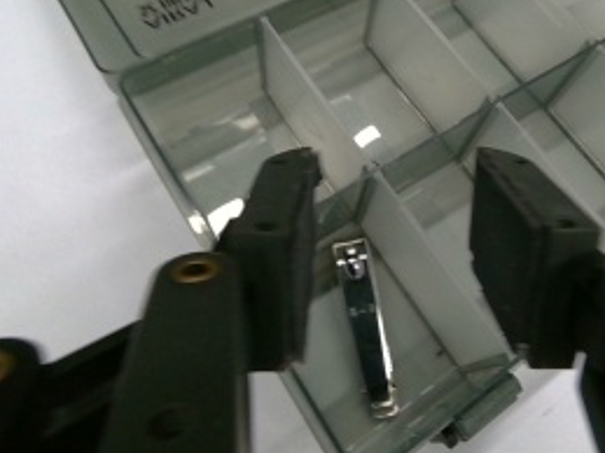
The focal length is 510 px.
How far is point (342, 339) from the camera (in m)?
0.165
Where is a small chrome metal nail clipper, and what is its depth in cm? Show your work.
Pixel: (365, 323)
Endpoints: (348, 239), (390, 416)
Apparent size = √((390 − 348)² + (416 − 239)²) = 182 px
Real size ≈ 5.8 cm
Distance from the camera = focal length × real size / apparent size = 510 × 5.8 / 182 = 16.3 cm
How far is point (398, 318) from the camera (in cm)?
16.9
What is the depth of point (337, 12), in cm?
18.7
